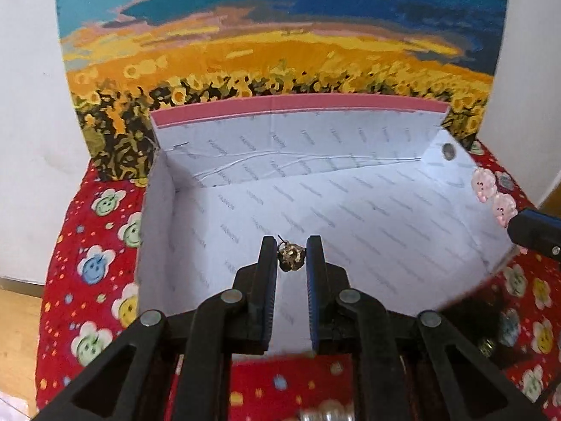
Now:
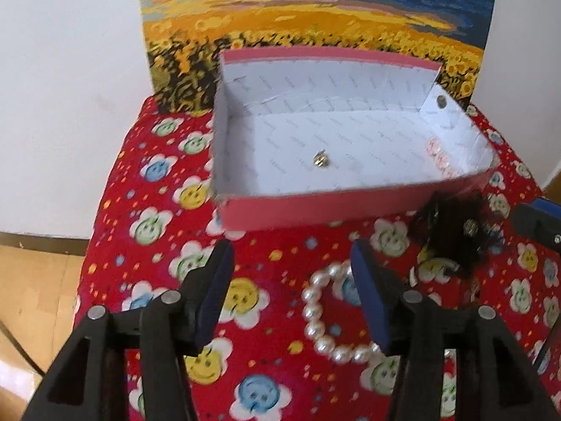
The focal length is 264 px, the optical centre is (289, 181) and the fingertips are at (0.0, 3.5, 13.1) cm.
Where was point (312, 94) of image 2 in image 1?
[281, 155]
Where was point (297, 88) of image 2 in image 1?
[260, 150]
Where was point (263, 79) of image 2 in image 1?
[213, 144]
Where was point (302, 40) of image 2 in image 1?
[265, 83]
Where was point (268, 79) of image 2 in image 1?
[220, 142]
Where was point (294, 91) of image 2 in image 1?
[257, 154]
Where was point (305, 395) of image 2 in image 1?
out of view
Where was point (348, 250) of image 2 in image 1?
[327, 388]
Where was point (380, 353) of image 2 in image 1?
out of view
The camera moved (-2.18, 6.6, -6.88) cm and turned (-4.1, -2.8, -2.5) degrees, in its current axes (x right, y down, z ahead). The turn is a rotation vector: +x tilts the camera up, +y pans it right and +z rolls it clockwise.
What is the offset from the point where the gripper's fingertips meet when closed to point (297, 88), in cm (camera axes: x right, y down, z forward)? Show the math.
Same point in image 1: (260, 150)
Lens distortion: too large to triangulate
Depth ≈ 30.0 cm
Right of the camera ≈ 0.9 cm
Down from the camera ≈ -11.1 cm
From the fingertips = (right, down, depth) − fingertips = (0.9, -11.1, 30.0) − (0.0, 3.5, 13.1) = (0.9, -14.6, 16.9) cm
Between the fingers? no
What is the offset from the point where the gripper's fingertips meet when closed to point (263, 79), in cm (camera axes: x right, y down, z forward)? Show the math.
Same point in image 1: (213, 144)
Lens distortion: too large to triangulate
Depth ≈ 28.2 cm
Right of the camera ≈ -3.0 cm
Down from the camera ≈ -11.5 cm
From the fingertips = (right, down, depth) − fingertips = (-3.0, -11.5, 28.2) − (0.0, 3.5, 13.1) = (-3.0, -15.0, 15.1) cm
Between the fingers? no
